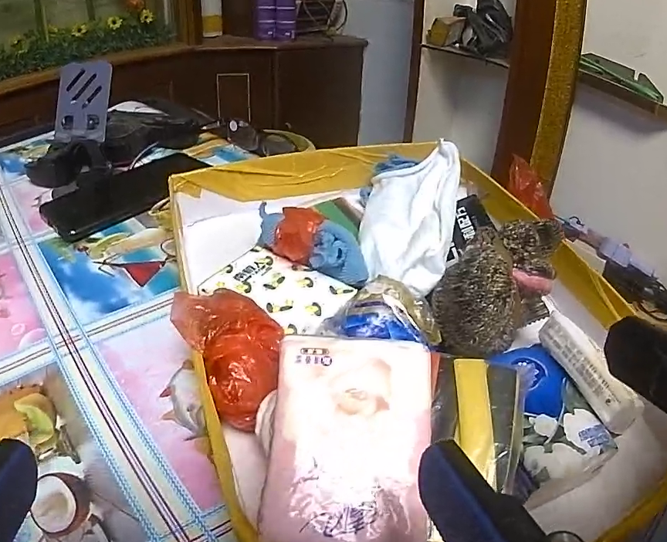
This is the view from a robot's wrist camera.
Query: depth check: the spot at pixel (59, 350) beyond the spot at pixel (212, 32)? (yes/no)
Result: No
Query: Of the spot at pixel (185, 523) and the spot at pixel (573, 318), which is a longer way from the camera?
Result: The spot at pixel (573, 318)
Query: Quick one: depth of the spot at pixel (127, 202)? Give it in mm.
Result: Roughly 370 millimetres
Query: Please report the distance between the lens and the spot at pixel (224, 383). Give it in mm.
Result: Roughly 187 millimetres
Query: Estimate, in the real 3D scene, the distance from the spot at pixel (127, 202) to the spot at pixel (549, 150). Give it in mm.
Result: Roughly 1131 millimetres
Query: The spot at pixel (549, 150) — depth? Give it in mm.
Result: Roughly 1161 millimetres
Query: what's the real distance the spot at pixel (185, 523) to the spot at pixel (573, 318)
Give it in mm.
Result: Roughly 255 millimetres
